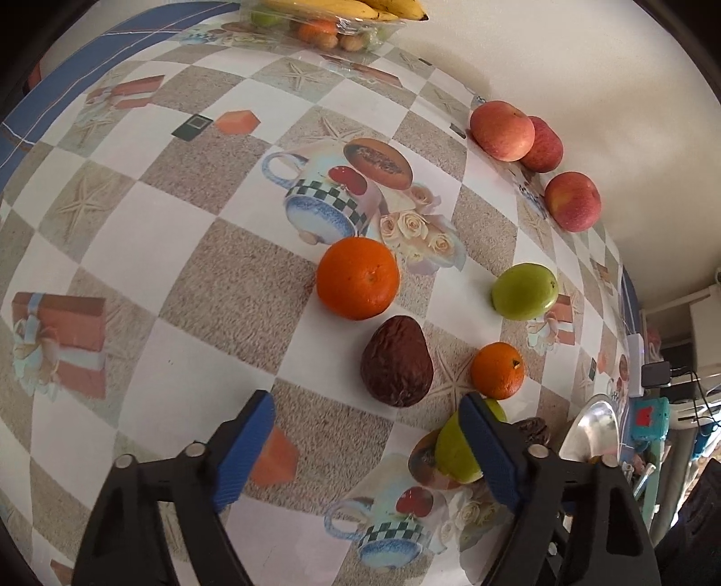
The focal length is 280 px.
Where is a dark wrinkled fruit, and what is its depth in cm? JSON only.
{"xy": [396, 367], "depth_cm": 11.7}
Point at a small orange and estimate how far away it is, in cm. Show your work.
Location: (356, 275)
Endpoints: (316, 278), (399, 278)
Apparent size = 399 - 316 = 83 px
Physical size ≈ 3.8 cm
Depth = focal length × physical size / apparent size = 280 × 3.8 / 83 = 12.8 cm
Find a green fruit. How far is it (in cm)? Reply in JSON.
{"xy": [527, 290], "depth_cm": 15.4}
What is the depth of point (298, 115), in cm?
15.7
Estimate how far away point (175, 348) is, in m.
0.107
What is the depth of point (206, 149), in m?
0.128
